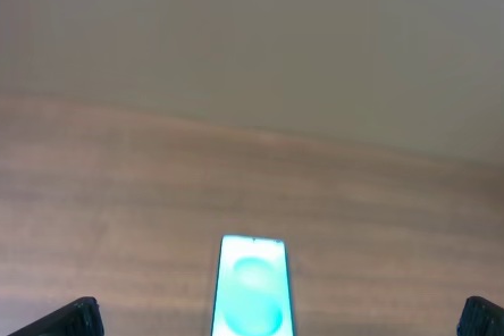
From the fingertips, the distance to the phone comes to 226 millimeters.
